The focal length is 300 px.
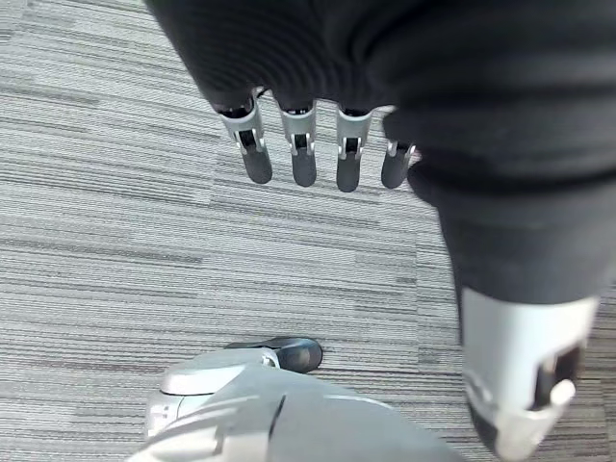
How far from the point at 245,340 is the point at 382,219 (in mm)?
362

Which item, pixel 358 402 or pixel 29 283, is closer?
pixel 358 402

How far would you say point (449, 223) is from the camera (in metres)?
0.062

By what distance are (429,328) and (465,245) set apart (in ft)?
1.946

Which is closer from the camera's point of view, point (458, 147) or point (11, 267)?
point (458, 147)

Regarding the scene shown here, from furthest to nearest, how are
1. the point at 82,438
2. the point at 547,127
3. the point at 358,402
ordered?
1. the point at 82,438
2. the point at 358,402
3. the point at 547,127

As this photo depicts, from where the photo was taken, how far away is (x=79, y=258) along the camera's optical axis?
0.532 metres

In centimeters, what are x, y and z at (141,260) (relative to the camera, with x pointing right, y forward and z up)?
(-31.3, 54.6, -2.2)

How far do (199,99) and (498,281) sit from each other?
27.83 inches

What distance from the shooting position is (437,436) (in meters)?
0.548

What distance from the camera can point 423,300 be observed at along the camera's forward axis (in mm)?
609

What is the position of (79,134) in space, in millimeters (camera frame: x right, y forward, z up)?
(-447, 573, 217)

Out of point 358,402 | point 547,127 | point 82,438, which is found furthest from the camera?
point 82,438

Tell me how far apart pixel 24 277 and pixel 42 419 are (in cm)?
23.4

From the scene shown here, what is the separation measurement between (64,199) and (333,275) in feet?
1.682

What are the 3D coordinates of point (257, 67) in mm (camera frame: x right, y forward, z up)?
(-15, 78, 46)

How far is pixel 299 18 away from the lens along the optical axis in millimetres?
63

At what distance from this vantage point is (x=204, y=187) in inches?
23.24

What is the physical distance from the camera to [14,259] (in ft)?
1.692

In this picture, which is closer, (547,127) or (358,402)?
(547,127)

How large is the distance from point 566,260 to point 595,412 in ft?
2.806

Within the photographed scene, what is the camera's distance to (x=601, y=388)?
0.639m

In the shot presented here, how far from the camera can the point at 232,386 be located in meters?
0.196
